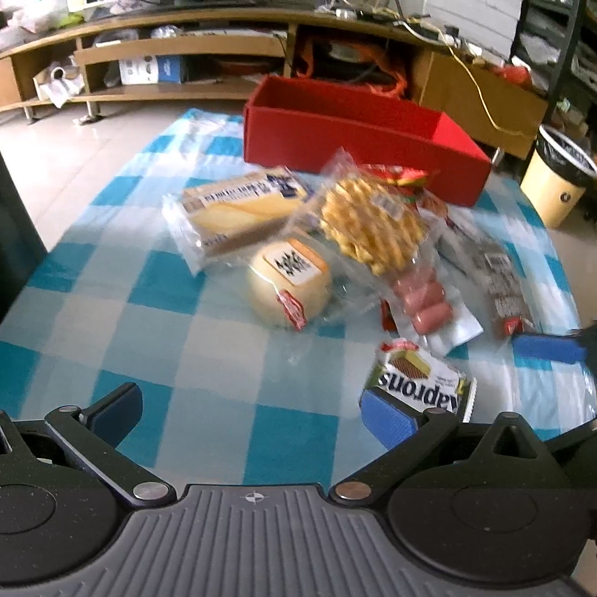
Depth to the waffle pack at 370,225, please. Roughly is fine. 23 cm
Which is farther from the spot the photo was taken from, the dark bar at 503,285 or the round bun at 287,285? the dark bar
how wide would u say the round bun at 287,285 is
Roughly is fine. 6 cm
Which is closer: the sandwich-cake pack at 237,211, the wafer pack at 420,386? the wafer pack
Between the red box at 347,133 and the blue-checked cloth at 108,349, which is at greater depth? the red box
